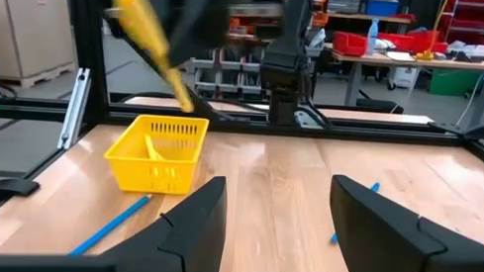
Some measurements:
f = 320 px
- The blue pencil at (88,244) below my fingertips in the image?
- Yes.
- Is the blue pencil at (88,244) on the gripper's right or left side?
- Confirmed: left.
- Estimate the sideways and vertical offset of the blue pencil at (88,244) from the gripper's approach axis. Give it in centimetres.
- It's 17.2 cm left and 16.3 cm down.
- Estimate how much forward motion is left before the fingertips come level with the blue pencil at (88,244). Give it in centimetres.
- The blue pencil at (88,244): 16.5 cm.
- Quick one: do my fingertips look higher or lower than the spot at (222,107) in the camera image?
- In the camera image, the fingertips appear lower than the spot at (222,107).
